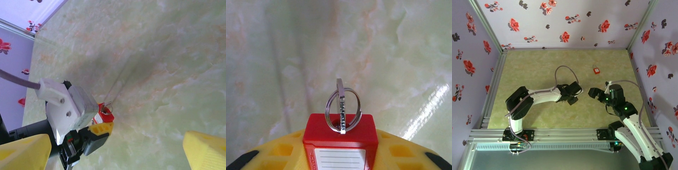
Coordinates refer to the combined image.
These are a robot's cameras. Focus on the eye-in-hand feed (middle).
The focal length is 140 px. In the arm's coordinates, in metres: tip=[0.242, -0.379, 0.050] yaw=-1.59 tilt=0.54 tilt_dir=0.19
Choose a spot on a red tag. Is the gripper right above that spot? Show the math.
Red tag: at (340, 139)
Going straight down, the gripper lands at: (340, 128)
Offset right in the picture ≈ 0.004 m
Offset up in the picture ≈ 0.002 m
Picture right, in the arm's axes = (cos(yaw), sin(yaw)) = (cos(-1.59), sin(-1.59)) = (-0.019, -1.000)
Picture up, in the arm's axes = (-sin(yaw), cos(yaw)) = (1.000, -0.019)
Move = offset right × picture right + offset up × picture up = 0.004 × (-0.019, -1.000) + 0.002 × (1.000, -0.019) = (0.002, -0.004) m
Goal = tip + move = (0.242, -0.379) + (0.002, -0.004) = (0.244, -0.383) m
Distance to move = √(0.002² + (-0.004)²) = 0.004 m
Lined up (within 0.02 m)? 0.004 < 0.02, so yes
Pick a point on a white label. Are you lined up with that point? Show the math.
White label: at (339, 158)
Going straight down, the gripper lands at: (340, 128)
Offset right in the picture ≈ 0.003 m
Offset up in the picture ≈ -0.010 m
Picture right, in the arm's axes = (cos(yaw), sin(yaw)) = (cos(-1.59), sin(-1.59)) = (-0.019, -1.000)
Picture up, in the arm's axes = (-sin(yaw), cos(yaw)) = (1.000, -0.019)
Move = offset right × picture right + offset up × picture up = 0.003 × (-0.019, -1.000) + (-0.010) × (1.000, -0.019) = (-0.010, -0.003) m
Goal = tip + move = (0.242, -0.379) + (-0.010, -0.003) = (0.232, -0.382) m
Distance to move = √((-0.010)² + (-0.003)²) = 0.010 m
Lined up (within 0.02 m)? 0.010 < 0.02, so yes
